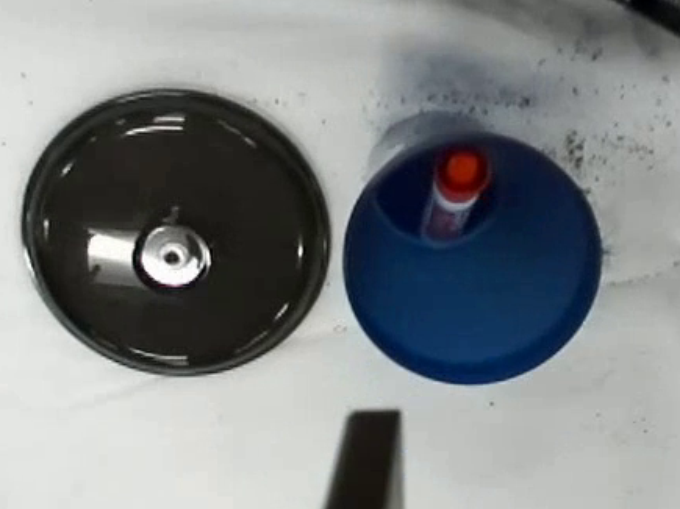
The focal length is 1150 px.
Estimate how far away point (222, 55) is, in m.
0.450
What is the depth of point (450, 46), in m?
0.461
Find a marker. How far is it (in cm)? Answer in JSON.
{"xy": [463, 170], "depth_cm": 36.6}
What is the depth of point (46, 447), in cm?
50.1
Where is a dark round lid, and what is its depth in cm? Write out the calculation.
Location: (171, 202)
Edge pixels: (175, 91), (175, 373)
Apparent size = 373 - 91 = 282 px
True size: about 12.0 cm
Distance = focal length * true size / apparent size = 1150 * 12.0 / 282 = 48.9 cm
